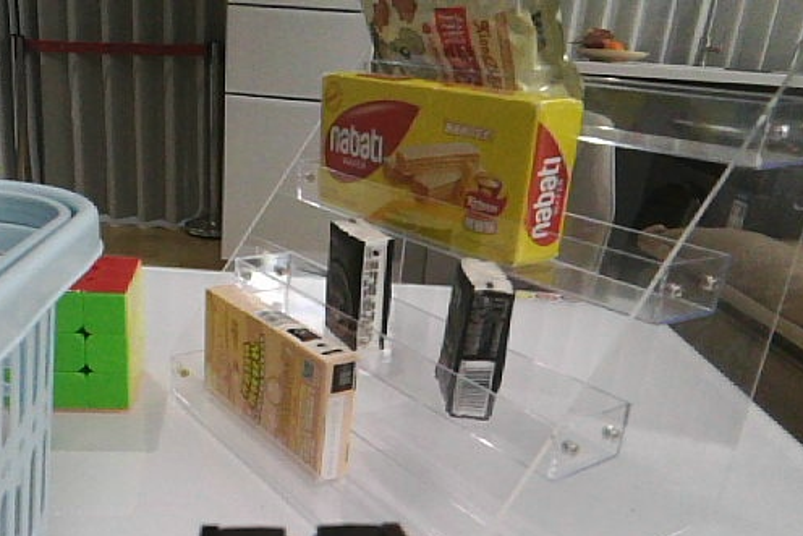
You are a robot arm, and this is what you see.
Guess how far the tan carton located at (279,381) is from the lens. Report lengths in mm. 509 mm.
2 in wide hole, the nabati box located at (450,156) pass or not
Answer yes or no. No.
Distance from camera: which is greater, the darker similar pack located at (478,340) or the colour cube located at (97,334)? The colour cube.
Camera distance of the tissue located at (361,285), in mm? 491 mm.
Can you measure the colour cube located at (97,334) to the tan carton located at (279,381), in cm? 13.6 cm.
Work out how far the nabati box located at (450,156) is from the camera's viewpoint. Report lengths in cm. 47.4 cm.
